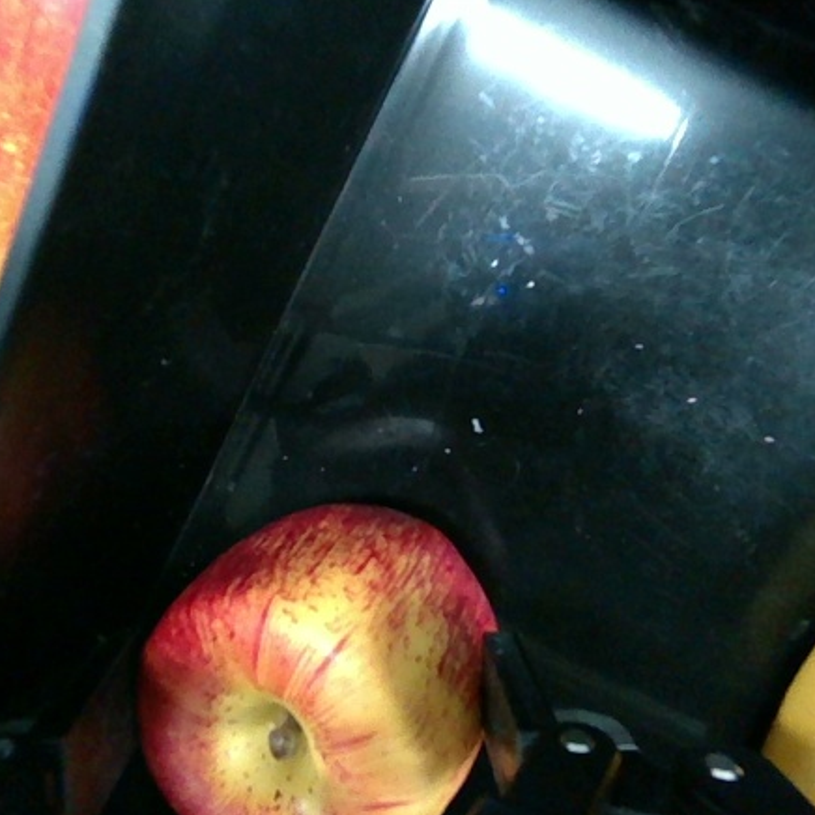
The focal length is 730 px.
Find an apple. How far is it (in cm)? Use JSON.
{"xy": [311, 670], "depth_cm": 12.9}
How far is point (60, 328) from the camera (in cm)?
9.4
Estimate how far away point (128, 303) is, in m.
0.11
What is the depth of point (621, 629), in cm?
18.4
